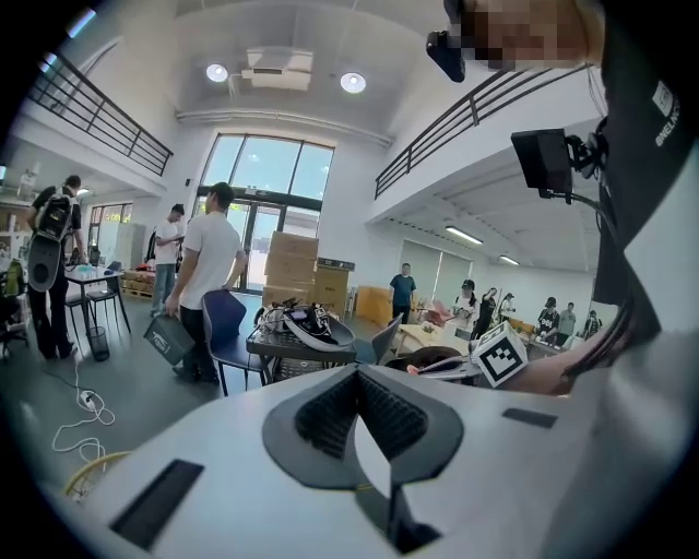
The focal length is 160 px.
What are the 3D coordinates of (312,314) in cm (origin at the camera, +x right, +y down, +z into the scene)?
(-22.5, 20.2, 95.5)

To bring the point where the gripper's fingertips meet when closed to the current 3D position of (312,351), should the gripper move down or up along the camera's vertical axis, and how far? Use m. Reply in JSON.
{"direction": "down", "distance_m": 0.320}

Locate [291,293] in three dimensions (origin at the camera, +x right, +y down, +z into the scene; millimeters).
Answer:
(-889, 181, 2370)

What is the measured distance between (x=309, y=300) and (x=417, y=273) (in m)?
3.400

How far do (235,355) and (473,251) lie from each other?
22.225 feet

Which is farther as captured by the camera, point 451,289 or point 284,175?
point 451,289

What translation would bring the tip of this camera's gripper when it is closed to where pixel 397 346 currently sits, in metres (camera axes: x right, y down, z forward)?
(0.690, 0.940, 2.235)

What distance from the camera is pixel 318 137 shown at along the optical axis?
3.484 meters

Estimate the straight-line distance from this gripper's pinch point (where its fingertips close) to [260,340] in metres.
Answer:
0.898

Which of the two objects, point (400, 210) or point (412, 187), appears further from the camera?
point (400, 210)

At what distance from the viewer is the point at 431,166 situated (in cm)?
186.6

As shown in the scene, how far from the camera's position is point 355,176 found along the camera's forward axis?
3.841 m

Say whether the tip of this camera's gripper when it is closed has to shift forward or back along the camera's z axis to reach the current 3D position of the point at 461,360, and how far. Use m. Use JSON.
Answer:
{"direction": "forward", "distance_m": 0.154}

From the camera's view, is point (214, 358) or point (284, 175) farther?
point (284, 175)

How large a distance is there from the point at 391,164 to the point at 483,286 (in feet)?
18.199

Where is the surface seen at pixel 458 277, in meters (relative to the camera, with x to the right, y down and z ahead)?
(3.706, -0.111, 5.107)

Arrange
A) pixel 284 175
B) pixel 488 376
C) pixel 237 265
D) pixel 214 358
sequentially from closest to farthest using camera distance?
pixel 488 376 → pixel 214 358 → pixel 237 265 → pixel 284 175

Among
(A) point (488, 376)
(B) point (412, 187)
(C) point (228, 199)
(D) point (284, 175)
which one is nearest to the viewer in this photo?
(A) point (488, 376)

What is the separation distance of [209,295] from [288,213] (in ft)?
11.784

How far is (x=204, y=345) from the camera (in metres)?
0.907

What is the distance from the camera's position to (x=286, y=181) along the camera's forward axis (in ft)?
12.270

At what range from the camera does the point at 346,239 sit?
401.4 cm

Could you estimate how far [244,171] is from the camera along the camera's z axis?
3466mm

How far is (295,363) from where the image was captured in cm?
118.3

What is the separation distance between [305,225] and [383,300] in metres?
2.720

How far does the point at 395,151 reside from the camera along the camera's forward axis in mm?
3293

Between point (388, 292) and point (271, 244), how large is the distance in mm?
2684
